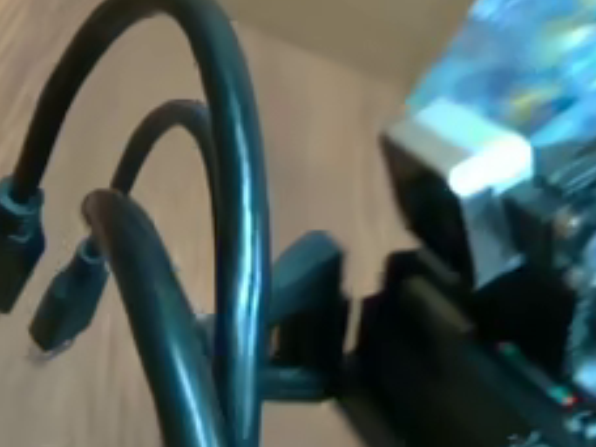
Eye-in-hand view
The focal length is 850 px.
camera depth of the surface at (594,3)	87.9 cm.
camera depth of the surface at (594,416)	23.1 cm.
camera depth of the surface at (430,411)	26.7 cm.
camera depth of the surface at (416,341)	27.4 cm.
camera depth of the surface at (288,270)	28.7 cm.
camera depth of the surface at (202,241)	64.7 cm.
